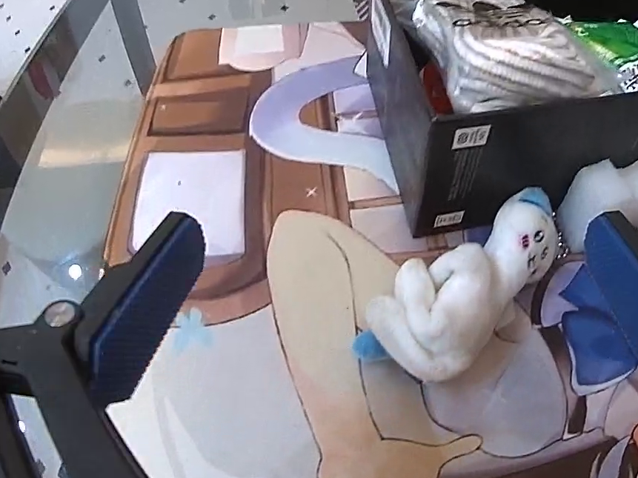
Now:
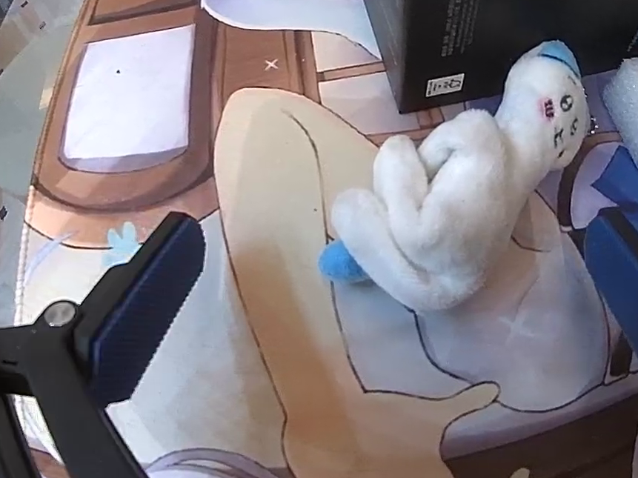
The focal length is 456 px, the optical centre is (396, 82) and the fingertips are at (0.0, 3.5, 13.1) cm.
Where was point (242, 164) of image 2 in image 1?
[290, 271]
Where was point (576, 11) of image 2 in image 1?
[551, 164]
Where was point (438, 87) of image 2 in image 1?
[443, 220]
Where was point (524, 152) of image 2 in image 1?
[505, 273]
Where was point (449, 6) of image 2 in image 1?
[456, 168]
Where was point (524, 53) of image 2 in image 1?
[509, 197]
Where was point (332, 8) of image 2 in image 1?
[360, 147]
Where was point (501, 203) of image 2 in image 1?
[487, 308]
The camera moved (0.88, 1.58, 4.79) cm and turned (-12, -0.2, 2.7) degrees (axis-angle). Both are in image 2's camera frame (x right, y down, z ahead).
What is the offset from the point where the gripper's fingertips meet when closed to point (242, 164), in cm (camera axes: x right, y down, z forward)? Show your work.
In image 1: (290, 271)
Lens distortion: large, but it has little effect on this depth
Without the rotation = (290, 271) rotated by (12, 0.2, -2.7) degrees = (304, 171)
Parallax in x = 304 - 242 = 62 px
Pixels from centre = 304 - 396 = -92 px
Depth = (focal length * move right - pixels from centre * move ahead) / parallax = (456 * 0.88 - (-92) * 4.79) / 62 = (401.28 - (-440.68)) / 62 = 841.96 / 62 = 13.6 cm
Right of the camera ~ -4.8 cm
Down from the camera ~ 2.6 cm
Offset = (right, down, depth) - fingertips = (-4.8, 2.6, 13.6) - (0.0, 3.5, 13.1) = (-4.8, -0.9, 0.5) cm
If I closed now, would that point be between the fingertips? maybe
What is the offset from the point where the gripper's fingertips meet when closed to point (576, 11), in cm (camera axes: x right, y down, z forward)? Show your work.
In image 1: (551, 164)
Lens distortion: too large to triangulate
Depth by eye ~ 13.4 cm
Right of the camera ~ 5.7 cm
Down from the camera ~ -2.2 cm
Offset = (right, down, depth) - fingertips = (5.7, -2.2, 13.4) - (0.0, 3.5, 13.1) = (5.7, -5.7, 0.3) cm
If I closed now, would that point be between the fingertips? no
